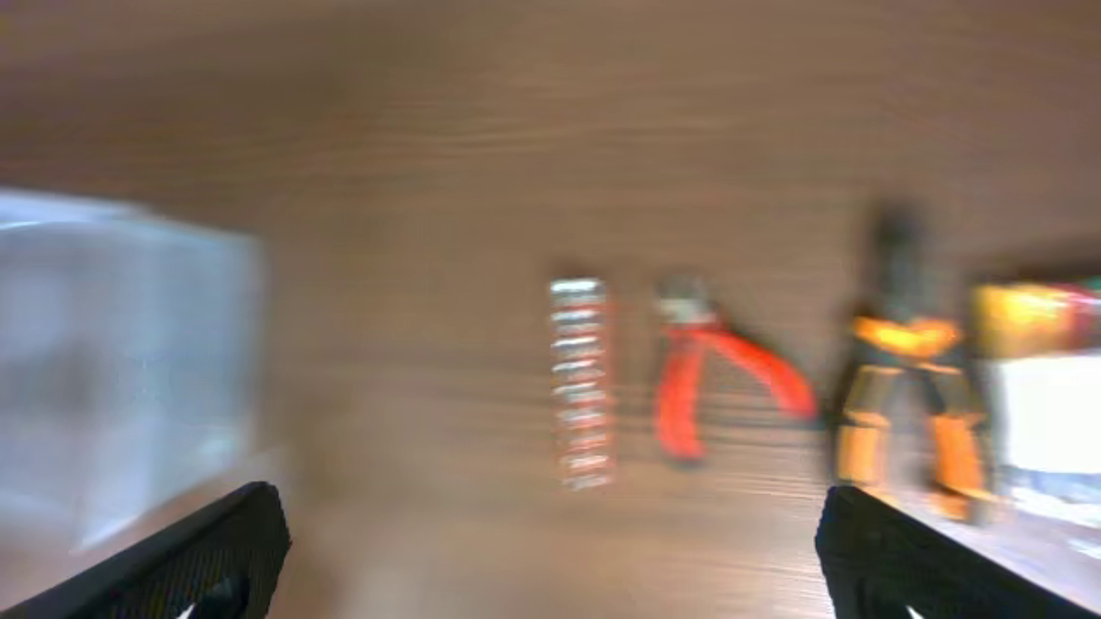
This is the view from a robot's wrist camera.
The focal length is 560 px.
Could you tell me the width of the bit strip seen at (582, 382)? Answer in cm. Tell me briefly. Around 3.3 centimeters across.
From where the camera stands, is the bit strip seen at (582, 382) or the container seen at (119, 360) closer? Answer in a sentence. The bit strip is closest.
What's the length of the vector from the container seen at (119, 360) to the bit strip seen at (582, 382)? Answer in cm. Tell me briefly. Just about 35.8 centimeters.
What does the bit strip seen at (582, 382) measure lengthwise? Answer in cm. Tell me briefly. around 12.6 centimeters
